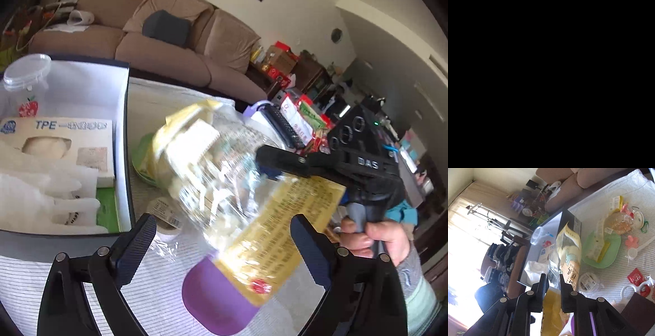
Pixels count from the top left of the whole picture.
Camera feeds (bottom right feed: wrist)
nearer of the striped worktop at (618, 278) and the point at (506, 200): the striped worktop at (618, 278)
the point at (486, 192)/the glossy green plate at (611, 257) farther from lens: the point at (486, 192)
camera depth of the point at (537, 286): 91 millimeters
